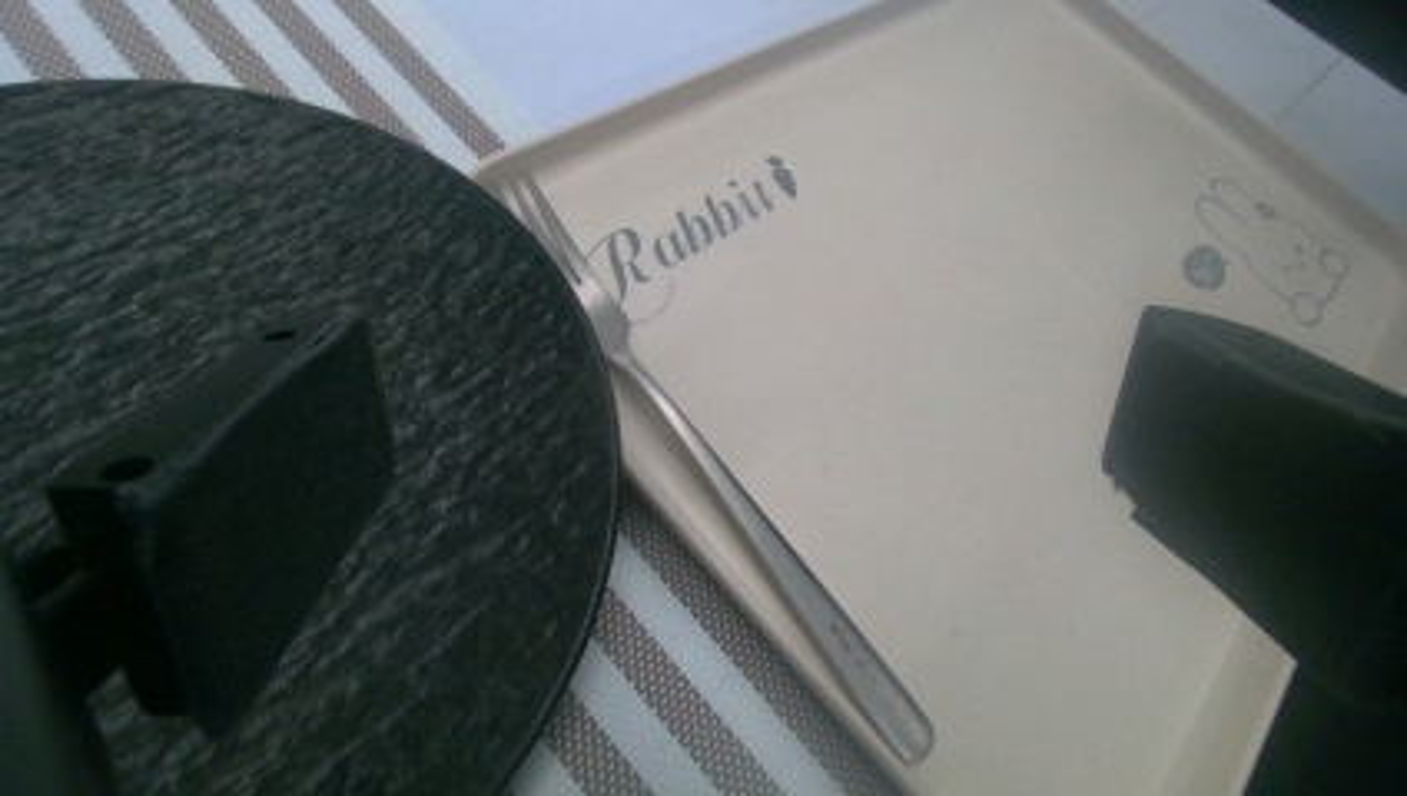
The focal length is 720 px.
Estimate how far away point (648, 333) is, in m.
0.22
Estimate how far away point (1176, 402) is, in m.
0.08
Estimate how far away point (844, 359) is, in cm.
23.0
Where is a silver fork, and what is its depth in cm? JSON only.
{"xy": [890, 711], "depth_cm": 17.8}
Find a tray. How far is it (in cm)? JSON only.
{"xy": [890, 217], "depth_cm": 26.8}
